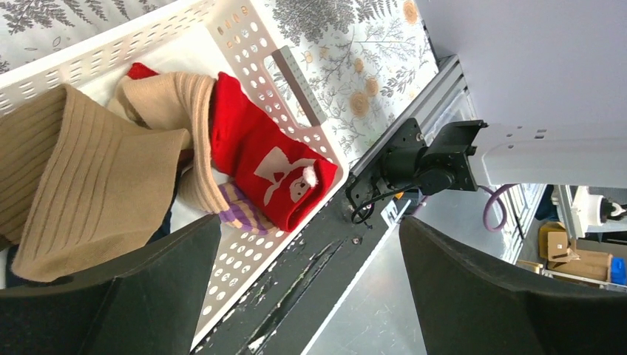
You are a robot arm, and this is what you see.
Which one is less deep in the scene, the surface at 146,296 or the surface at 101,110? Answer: the surface at 146,296
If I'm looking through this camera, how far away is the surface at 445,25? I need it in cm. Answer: 61.8 cm
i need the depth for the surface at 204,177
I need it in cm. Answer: 25.4 cm
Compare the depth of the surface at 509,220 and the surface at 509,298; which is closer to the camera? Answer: the surface at 509,298
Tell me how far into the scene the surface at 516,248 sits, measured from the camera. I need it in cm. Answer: 87.3 cm
